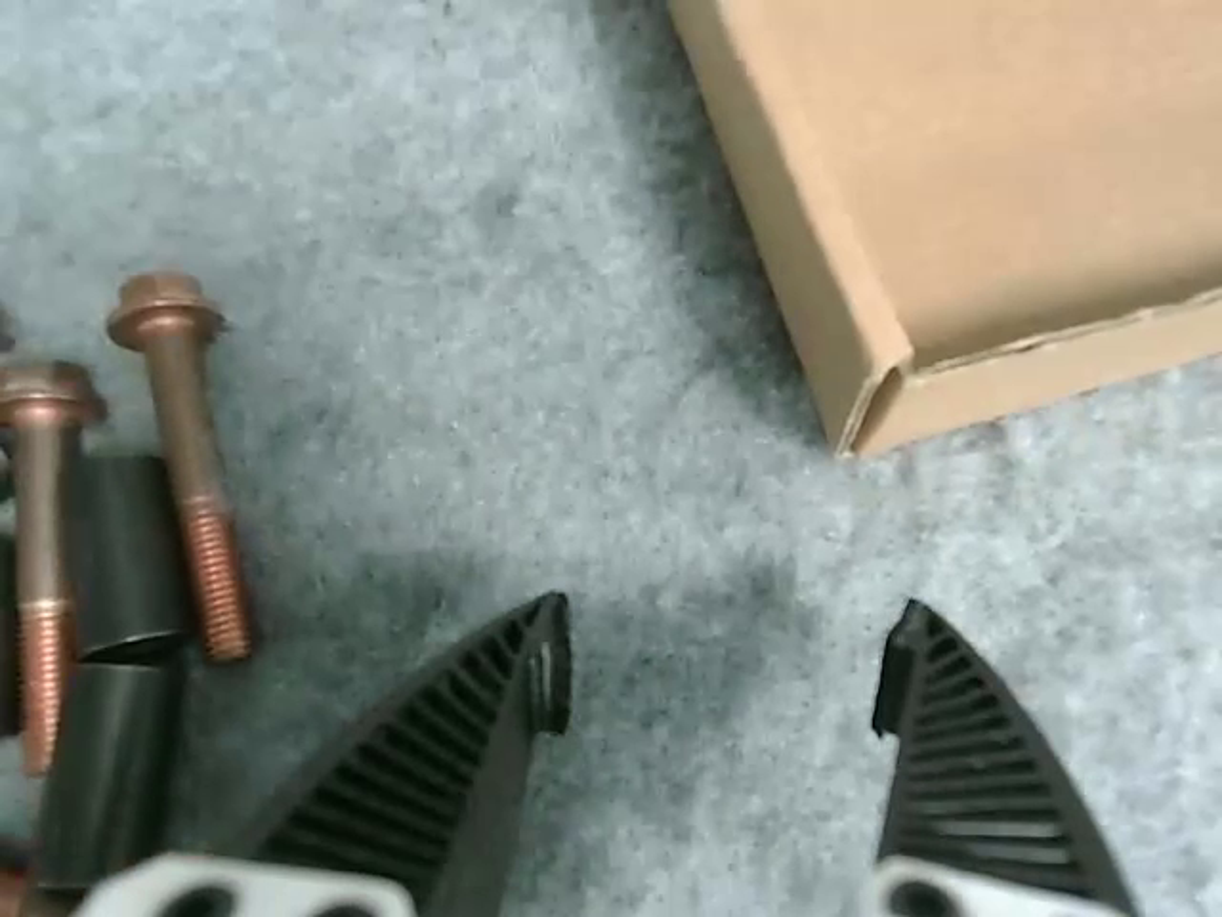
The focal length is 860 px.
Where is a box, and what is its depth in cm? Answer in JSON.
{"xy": [993, 193], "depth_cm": 16.0}
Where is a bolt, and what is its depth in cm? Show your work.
Pixel: (180, 461)
Edges: (149, 274), (245, 586)
Size in pixels = sqrt((245 - 149)^2 + (586 - 274)^2) = 326 px
Actual size: about 5.9 cm
Distance from the camera = focal length * actual size / size in pixels = 860 * 5.9 / 326 = 15.6 cm
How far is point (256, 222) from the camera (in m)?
0.171
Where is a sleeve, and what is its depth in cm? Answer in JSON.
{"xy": [125, 556], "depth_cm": 14.0}
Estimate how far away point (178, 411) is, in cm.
15.1
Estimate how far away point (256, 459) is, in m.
0.157
